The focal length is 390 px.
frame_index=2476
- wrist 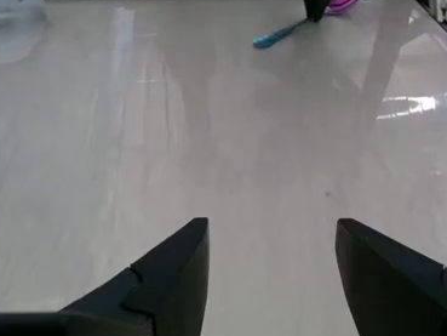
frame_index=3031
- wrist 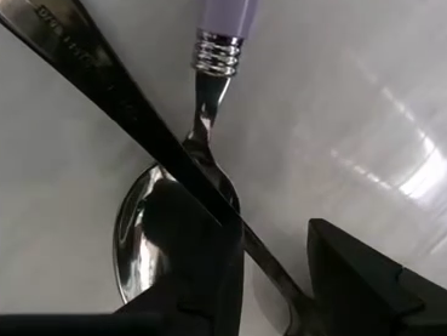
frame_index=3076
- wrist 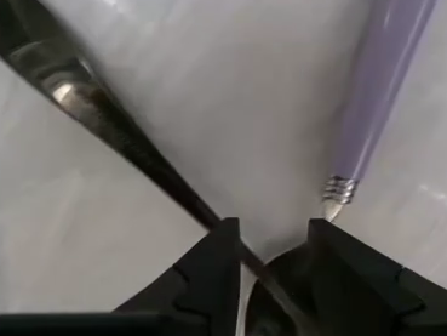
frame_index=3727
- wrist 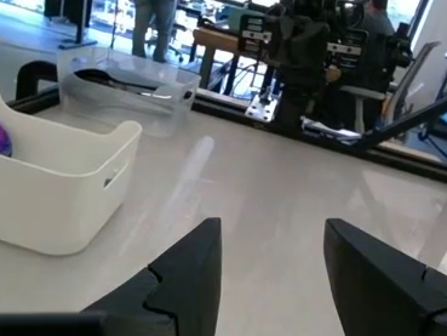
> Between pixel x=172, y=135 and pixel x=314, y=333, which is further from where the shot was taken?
Pixel x=172, y=135.
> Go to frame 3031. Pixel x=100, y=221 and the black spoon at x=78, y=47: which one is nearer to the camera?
The black spoon at x=78, y=47.
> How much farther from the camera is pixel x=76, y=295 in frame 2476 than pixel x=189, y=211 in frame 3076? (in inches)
4.7 inches.
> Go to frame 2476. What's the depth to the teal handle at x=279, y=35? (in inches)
19.6 inches.
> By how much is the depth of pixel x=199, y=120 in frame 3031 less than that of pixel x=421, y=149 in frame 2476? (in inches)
9.4 inches.
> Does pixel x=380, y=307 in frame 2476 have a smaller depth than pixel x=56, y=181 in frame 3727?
Yes.
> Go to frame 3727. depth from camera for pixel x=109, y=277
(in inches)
12.7 inches.
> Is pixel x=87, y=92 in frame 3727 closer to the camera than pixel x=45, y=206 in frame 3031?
No.
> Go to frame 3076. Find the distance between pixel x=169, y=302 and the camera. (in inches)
2.4 inches.
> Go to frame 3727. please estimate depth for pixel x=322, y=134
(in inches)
29.1 inches.
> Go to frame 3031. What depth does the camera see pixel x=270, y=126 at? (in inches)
5.2 inches.
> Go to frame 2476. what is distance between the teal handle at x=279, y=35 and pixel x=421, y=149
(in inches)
9.3 inches.
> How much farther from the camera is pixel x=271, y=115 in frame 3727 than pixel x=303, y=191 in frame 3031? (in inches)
23.6 inches.
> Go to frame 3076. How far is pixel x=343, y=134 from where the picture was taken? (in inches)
5.8 inches.
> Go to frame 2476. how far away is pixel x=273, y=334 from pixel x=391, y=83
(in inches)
12.4 inches.
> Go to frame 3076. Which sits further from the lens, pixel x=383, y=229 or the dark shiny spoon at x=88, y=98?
Pixel x=383, y=229.
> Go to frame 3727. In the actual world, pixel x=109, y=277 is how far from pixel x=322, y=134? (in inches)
20.7 inches.
